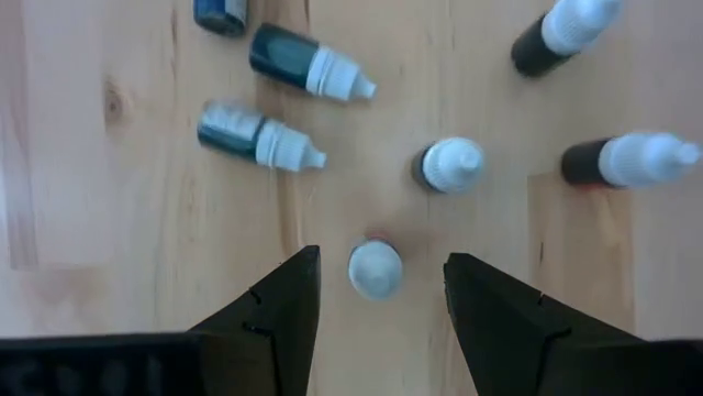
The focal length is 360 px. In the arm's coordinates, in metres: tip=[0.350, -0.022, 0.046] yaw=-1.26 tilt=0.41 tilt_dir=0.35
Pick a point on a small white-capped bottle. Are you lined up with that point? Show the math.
Small white-capped bottle: pixel (235, 130)
Going straight down, the gripper lands at: (387, 262)
Gap right in the picture ≈ -0.053 m
Gap up in the picture ≈ 0.047 m
Picture right, in the arm's axes = (cos(yaw), sin(yaw)) = (cos(-1.26), sin(-1.26)) = (0.306, -0.952)
Picture up, in the arm's axes = (-sin(yaw), cos(yaw)) = (0.952, 0.306)
Move = gap right · picture right + gap up · picture up = -0.053 · (0.306, -0.952) + 0.047 · (0.952, 0.306) = (0.029, 0.065) m
New position = tip + move = (0.350, -0.022) + (0.029, 0.065) = (0.379, 0.043) m
Distance to move = √(0.029² + 0.065²) = 0.071 m
Lined up (within 0.02 m)? 0.071 ≥ 0.02, so no
